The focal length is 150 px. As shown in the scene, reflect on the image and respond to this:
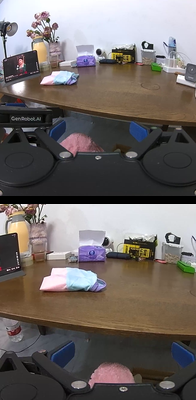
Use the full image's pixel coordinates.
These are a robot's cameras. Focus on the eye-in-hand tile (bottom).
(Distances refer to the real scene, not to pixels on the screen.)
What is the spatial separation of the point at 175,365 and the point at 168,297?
861 mm

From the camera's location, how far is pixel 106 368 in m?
0.372

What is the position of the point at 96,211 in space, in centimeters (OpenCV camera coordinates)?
(-3.1, -59.3, 86.4)

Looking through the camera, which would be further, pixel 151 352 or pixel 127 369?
pixel 151 352

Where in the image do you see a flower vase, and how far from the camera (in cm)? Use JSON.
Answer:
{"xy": [37, 233], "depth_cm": 86.6}

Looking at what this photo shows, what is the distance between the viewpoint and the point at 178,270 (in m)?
0.636

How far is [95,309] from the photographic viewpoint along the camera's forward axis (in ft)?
1.005

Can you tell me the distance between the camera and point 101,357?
3.577ft

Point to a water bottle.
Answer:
[14,331]

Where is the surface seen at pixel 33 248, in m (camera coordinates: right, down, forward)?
(-0.369, -0.295, 0.752)

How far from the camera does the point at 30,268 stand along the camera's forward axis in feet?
2.122

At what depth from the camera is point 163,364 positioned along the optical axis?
97.2 centimetres

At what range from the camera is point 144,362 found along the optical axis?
1021 mm

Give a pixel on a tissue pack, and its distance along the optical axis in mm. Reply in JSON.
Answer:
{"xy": [91, 253], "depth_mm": 708}

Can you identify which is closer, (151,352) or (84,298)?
(84,298)

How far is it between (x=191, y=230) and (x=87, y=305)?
2.904ft

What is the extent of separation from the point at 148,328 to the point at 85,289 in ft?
0.637

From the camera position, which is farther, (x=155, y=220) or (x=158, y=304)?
(x=155, y=220)

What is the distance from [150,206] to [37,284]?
80.6cm

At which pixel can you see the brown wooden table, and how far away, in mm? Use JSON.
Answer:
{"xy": [139, 305], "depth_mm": 319}

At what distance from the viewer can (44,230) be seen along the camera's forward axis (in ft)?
2.920
